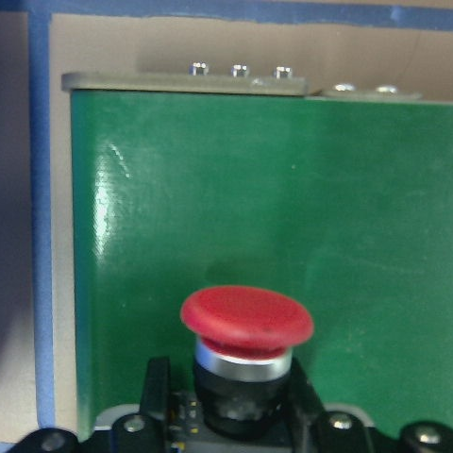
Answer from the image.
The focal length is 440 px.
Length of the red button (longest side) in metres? Roughly 0.039 metres.
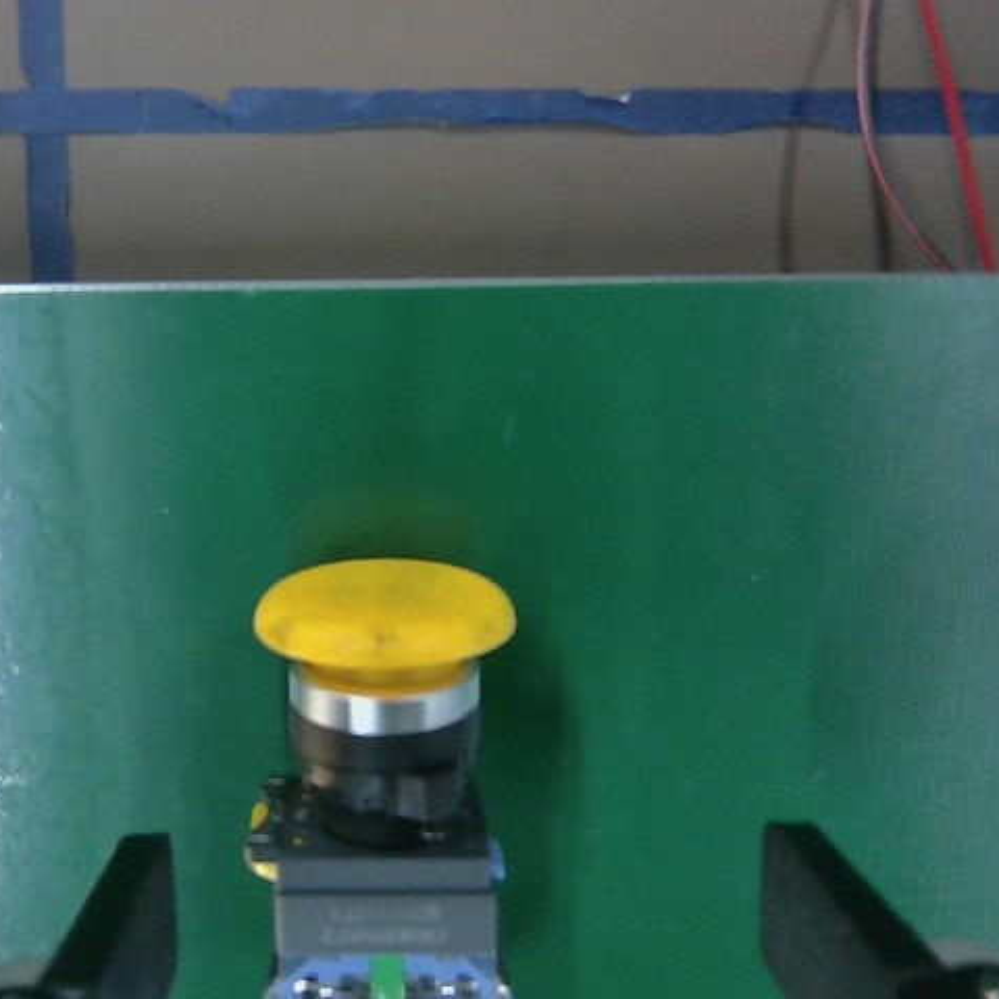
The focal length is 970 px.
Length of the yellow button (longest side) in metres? Roughly 0.041 metres.
